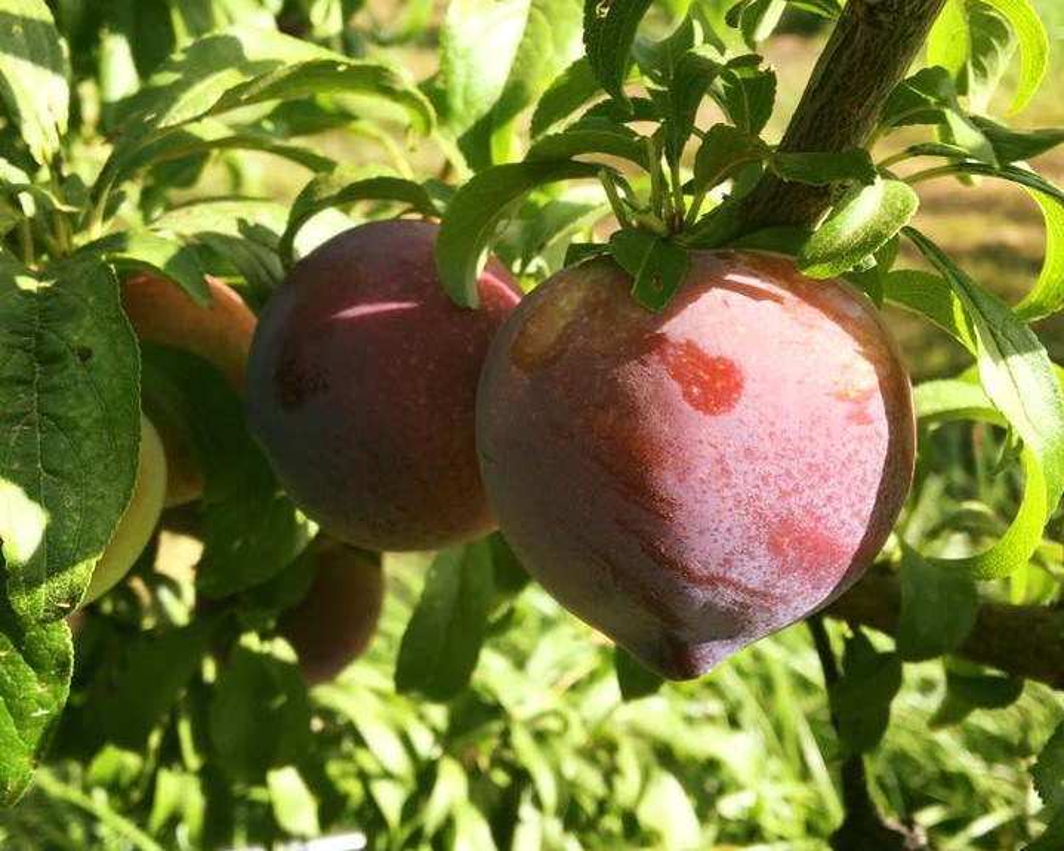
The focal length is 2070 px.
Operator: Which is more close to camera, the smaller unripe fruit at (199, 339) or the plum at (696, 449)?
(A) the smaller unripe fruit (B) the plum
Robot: B
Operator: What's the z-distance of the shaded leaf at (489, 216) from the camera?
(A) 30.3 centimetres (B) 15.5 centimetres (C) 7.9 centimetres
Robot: A
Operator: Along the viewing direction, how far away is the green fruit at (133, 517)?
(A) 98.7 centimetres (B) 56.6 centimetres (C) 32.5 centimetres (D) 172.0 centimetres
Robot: C
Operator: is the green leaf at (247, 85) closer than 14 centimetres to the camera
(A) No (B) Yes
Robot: A
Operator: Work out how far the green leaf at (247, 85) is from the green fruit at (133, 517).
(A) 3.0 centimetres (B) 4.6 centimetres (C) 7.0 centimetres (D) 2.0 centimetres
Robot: C
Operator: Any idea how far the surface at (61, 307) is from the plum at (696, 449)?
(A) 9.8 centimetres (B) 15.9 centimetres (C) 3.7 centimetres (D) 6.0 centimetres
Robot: A
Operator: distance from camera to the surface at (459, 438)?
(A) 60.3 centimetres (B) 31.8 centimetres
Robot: B
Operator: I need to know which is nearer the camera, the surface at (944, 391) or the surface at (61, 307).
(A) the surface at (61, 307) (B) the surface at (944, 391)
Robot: A
